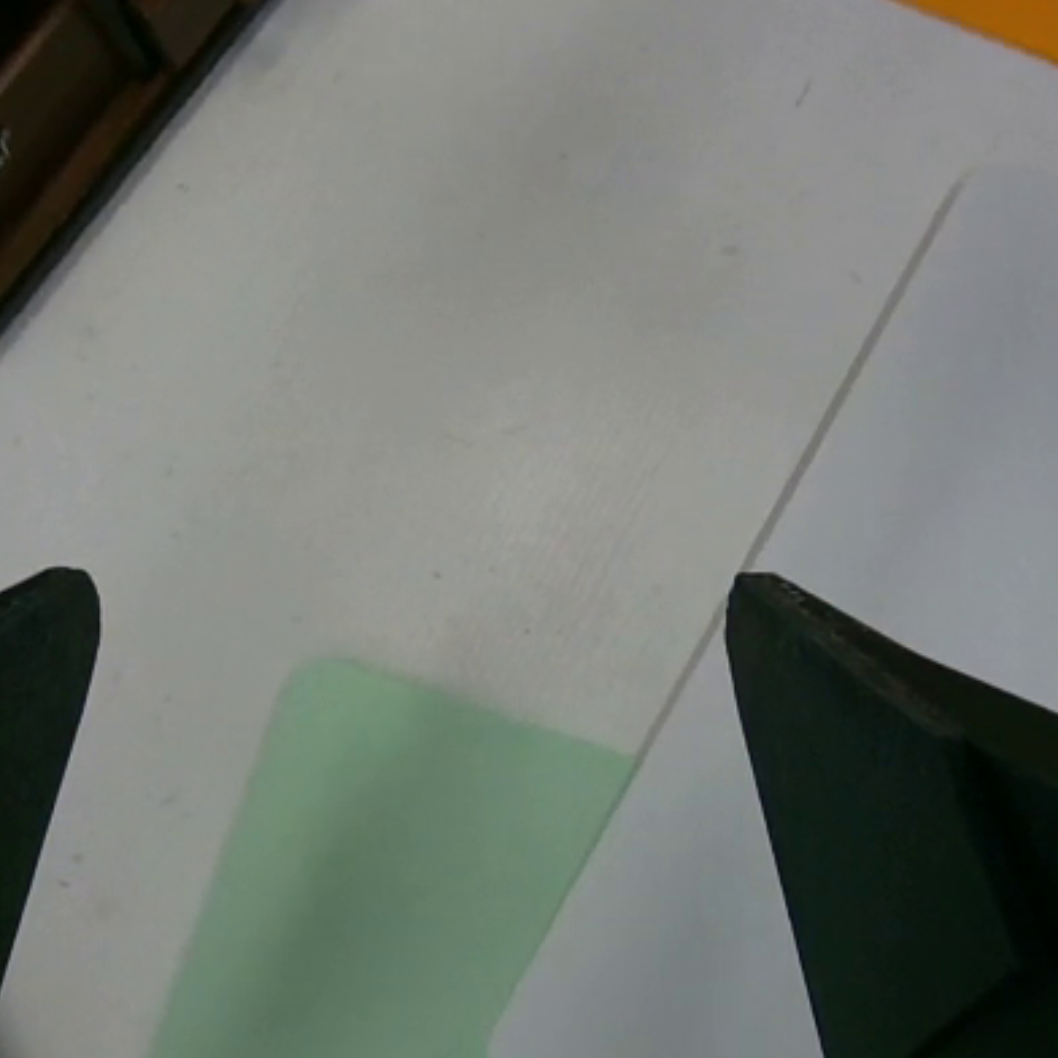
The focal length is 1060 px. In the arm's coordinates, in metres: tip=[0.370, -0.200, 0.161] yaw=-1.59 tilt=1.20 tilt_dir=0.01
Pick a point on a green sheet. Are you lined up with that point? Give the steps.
Green sheet: pixel (416, 829)
Where the gripper would land if it went straight down: (478, 707)
Gap right in the image: about -0.017 m
Gap up in the image: about -0.033 m
Image right, in the arm's axes = (cos(yaw), sin(yaw)) = (cos(-1.59), sin(-1.59)) = (-0.019, -1.000)
Image up, in the arm's axes = (-sin(yaw), cos(yaw)) = (1.000, -0.019)
Move = gap right * image right + gap up * image up = -0.017 * (-0.019, -1.000) + (-0.033) * (1.000, -0.019) = (-0.033, 0.018) m
Target = tip + move = (0.370, -0.200) + (-0.033, 0.018) = (0.337, -0.182) m
Distance to move = sqrt((-0.033)^2 + 0.018^2) = 0.038 m
Lined up (within 0.02 m)? 0.038 >= 0.02, so no
